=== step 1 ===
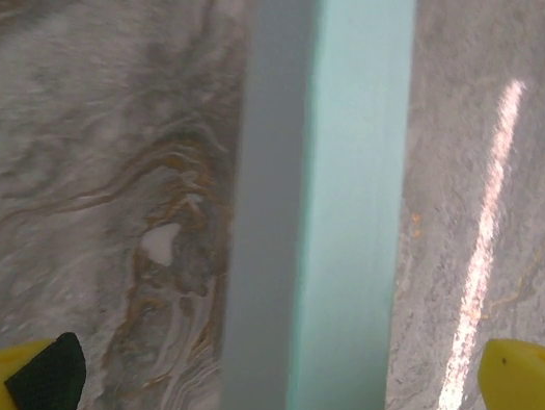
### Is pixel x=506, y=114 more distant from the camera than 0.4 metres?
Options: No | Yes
No

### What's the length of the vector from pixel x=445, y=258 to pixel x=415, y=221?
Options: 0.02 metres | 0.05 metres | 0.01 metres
0.02 metres

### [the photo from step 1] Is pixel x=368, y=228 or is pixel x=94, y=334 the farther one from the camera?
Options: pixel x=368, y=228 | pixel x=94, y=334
pixel x=94, y=334

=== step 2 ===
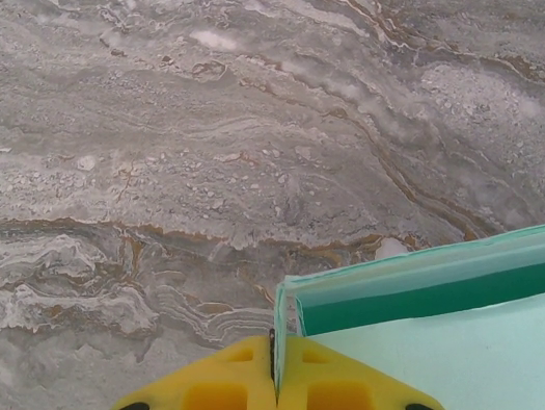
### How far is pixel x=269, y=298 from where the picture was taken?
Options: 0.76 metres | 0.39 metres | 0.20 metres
0.20 metres

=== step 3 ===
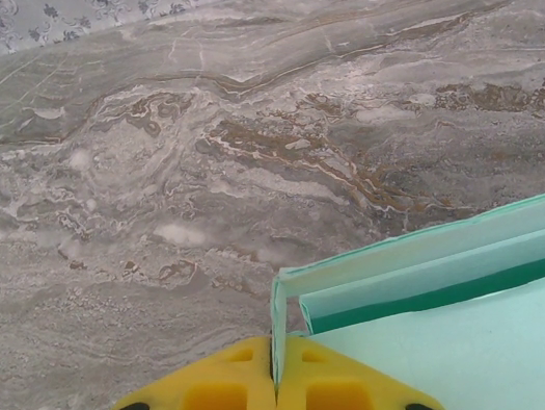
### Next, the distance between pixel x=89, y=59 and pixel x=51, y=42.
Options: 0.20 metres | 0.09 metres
0.09 metres

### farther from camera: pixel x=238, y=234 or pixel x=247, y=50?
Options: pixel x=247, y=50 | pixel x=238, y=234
pixel x=247, y=50

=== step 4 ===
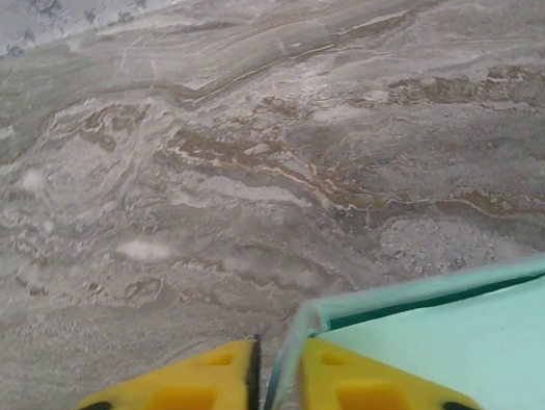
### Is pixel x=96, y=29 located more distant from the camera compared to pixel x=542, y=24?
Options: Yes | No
Yes

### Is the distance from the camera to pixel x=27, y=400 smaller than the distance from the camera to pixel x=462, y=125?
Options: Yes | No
Yes

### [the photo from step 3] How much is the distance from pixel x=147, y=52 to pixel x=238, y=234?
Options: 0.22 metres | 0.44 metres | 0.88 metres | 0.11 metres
0.22 metres

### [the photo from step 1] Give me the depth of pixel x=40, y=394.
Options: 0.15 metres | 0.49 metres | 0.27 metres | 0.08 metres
0.08 metres

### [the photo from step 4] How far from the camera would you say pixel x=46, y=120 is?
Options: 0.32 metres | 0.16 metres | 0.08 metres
0.32 metres

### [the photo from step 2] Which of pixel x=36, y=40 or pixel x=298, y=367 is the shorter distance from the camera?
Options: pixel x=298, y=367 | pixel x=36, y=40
pixel x=298, y=367

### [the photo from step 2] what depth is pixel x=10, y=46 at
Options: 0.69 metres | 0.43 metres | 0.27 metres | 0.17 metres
0.27 metres

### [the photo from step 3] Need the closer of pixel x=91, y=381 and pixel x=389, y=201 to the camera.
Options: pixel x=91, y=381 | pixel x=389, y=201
pixel x=91, y=381

